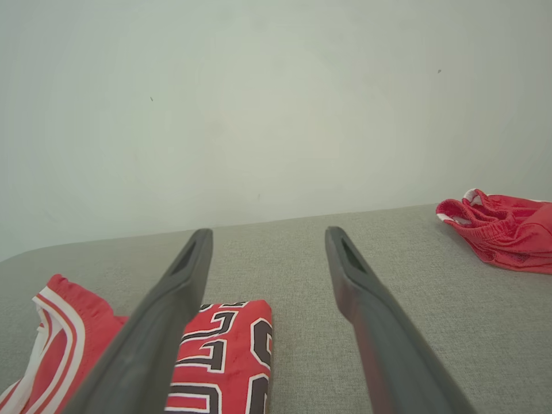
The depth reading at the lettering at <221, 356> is 20.0 centimeters.
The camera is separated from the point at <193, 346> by 21.2 centimeters.
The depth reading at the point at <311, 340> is 24.0 centimeters.
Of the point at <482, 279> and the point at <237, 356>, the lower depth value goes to the point at <237, 356>.
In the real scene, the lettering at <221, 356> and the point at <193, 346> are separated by 2.7 centimeters, point to point.
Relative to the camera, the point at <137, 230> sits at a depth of 73.9 centimeters.
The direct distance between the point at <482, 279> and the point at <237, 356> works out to 25.3 centimeters.
